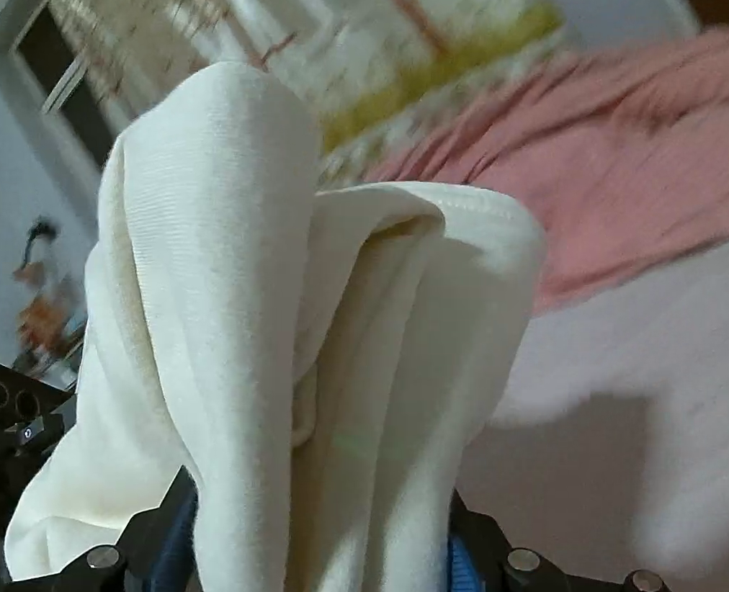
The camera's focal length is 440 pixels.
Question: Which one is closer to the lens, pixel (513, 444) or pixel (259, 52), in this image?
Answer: Pixel (513, 444).

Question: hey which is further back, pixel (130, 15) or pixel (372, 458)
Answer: Pixel (130, 15).

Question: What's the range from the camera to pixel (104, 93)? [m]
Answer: 1.178 metres.

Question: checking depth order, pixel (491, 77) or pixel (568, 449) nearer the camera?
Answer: Pixel (568, 449).

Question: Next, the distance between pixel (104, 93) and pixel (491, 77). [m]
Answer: 1.177 metres.

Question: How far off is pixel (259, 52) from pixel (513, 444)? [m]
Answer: 1.171 metres.

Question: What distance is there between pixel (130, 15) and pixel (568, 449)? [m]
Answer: 1.545 metres.

